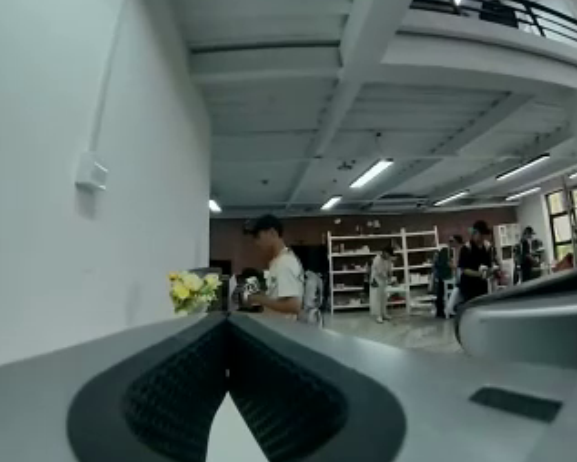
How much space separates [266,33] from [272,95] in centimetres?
80.5

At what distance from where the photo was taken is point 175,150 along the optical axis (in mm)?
1426

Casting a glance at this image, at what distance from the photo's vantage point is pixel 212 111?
2.554 metres

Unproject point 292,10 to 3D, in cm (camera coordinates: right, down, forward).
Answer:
(8.6, -135.7, 138.8)

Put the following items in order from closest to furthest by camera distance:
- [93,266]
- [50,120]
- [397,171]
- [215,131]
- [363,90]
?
[50,120]
[93,266]
[363,90]
[215,131]
[397,171]

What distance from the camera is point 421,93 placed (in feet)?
8.326

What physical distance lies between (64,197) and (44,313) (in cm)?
27.6

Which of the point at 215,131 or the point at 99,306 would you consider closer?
the point at 99,306

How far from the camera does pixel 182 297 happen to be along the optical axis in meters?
0.847

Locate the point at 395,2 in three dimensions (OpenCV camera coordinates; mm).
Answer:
(636, -1155, 1147)

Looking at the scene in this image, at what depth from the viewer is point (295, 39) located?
1.662 m

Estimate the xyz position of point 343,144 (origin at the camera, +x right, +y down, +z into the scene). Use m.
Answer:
(0.788, -1.177, 3.740)

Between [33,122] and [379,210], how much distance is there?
535.7 centimetres

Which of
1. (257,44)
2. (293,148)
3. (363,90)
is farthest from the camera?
(293,148)

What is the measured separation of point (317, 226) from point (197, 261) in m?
3.401

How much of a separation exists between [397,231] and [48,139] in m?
5.546

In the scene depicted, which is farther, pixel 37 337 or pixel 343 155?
pixel 343 155

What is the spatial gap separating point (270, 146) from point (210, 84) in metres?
1.574

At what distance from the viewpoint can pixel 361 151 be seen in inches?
155.92

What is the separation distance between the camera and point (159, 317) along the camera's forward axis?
1.208m

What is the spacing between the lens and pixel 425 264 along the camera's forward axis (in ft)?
17.349

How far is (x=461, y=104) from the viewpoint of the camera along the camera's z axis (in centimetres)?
279.1

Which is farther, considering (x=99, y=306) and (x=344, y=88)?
(x=344, y=88)
